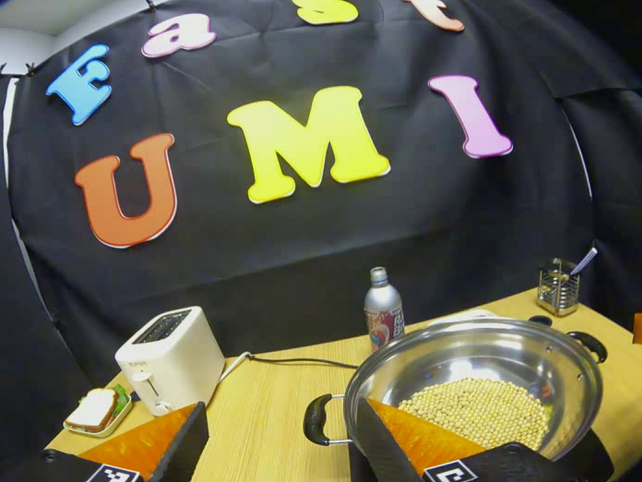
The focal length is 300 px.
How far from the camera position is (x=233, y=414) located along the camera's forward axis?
36.9 cm

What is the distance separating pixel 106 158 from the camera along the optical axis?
61.3 centimetres

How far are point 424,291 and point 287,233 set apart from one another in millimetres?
374

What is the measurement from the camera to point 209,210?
0.663 meters

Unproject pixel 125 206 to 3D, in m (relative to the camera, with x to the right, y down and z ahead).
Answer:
(-0.489, -0.119, 0.631)

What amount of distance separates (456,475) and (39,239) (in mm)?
1005

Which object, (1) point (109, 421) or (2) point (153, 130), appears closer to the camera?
(1) point (109, 421)

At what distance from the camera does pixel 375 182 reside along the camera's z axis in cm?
68.2

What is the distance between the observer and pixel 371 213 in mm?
683

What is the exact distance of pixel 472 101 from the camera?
0.669m

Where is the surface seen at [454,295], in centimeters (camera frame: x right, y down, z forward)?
(35.2, 14.9, 70.3)

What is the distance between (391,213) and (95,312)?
832 mm

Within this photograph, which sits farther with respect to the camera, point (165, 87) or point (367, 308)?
point (165, 87)

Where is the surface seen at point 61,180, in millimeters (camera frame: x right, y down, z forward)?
(-724, -239, 586)

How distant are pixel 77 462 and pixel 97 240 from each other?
0.766 m

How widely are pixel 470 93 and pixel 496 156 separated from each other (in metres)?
0.221

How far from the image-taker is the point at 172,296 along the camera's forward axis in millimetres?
652

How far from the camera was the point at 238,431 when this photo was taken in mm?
324

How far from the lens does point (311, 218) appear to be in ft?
2.227

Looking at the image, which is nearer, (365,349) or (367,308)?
(367,308)

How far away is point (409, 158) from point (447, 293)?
392mm
